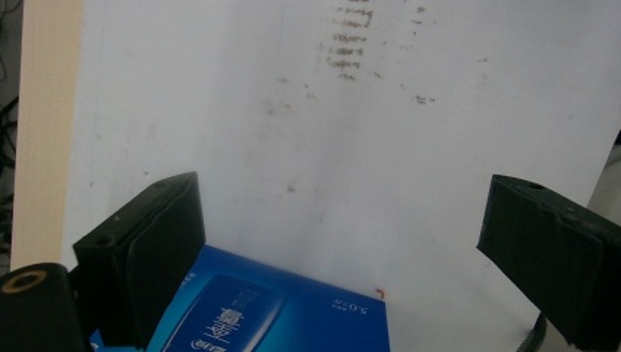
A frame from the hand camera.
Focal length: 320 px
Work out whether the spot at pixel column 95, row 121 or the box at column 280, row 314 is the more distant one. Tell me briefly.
It would be the spot at pixel column 95, row 121.
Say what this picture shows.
A blue box with pale printed writing lies on a scuffed white surface, with black gripper fingers at either side of the view.
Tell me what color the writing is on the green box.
The box is actually blue, and the writing on it is white or pale.
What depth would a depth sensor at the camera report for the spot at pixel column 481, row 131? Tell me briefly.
Estimated at 275 millimeters.
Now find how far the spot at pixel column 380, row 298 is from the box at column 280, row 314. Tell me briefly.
approx 111 millimeters
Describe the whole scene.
The camera looks down at a white surface with dark scuff marks and a light wood-colored strip along its left edge. A blue box with pale lettering sits at the bottom of the view, partly cut off by the frame. Two black gripper fingers reach in from the left and right, and the one on the left overlaps the box.
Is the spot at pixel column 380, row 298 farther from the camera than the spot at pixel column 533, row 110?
yes
